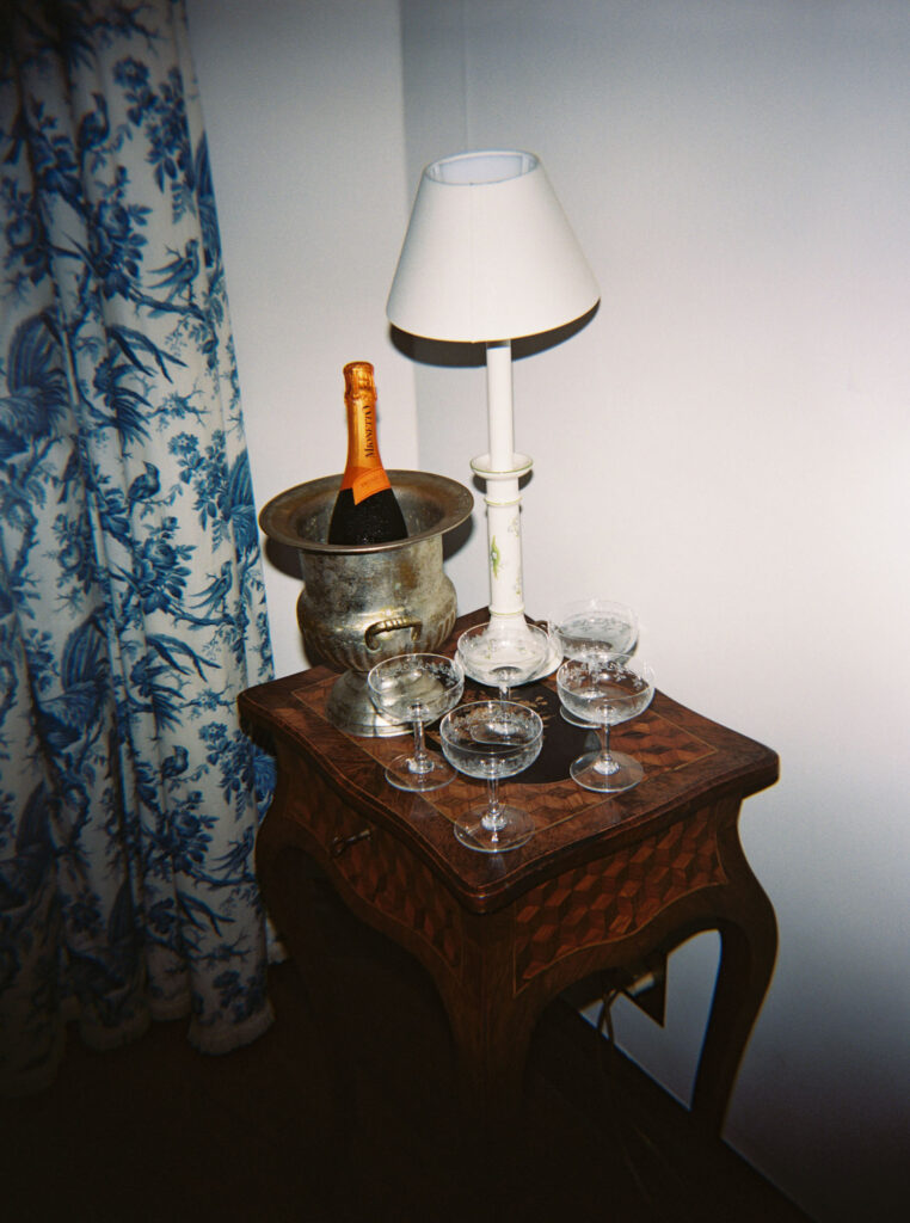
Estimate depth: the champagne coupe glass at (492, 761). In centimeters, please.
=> Around 120.5 cm.
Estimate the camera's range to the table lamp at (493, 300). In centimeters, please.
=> I'd estimate 121.1 cm.
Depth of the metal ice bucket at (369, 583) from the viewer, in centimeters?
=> Estimated at 128.7 cm.
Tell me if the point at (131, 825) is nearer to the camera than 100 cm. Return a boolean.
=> False
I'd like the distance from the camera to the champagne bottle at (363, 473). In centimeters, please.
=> Somewhere near 134.5 cm.
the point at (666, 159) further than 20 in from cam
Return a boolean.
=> True
